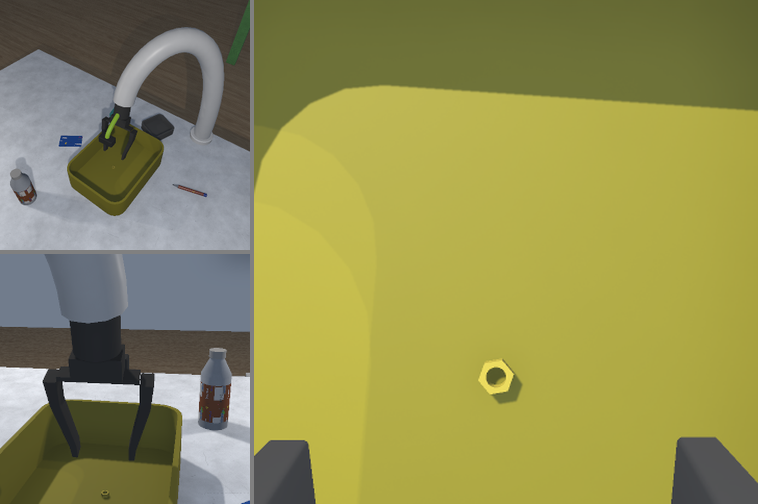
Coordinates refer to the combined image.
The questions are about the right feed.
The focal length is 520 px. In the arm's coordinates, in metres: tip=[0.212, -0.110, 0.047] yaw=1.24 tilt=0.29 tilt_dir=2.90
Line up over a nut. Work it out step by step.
Nut: at (490, 385)
Going straight down, the gripper lands at: (504, 405)
Offset right in the image ≈ -0.004 m
Offset up in the image ≈ 0.007 m
Image right, in the arm's axes = (cos(yaw), sin(yaw)) = (cos(1.24), sin(1.24)) = (0.325, 0.946)
Image up, in the arm's axes = (-sin(yaw), cos(yaw)) = (-0.946, 0.325)
Move = offset right × image right + offset up × image up = -0.004 × (0.325, 0.946) + 0.007 × (-0.946, 0.325) = (-0.008, -0.002) m
Goal = tip + move = (0.212, -0.110) + (-0.008, -0.002) = (0.204, -0.112) m
Distance to move = √((-0.008)² + (-0.002)²) = 0.008 m
Lined up before the move (within 0.02 m)? 0.008 < 0.02, so yes
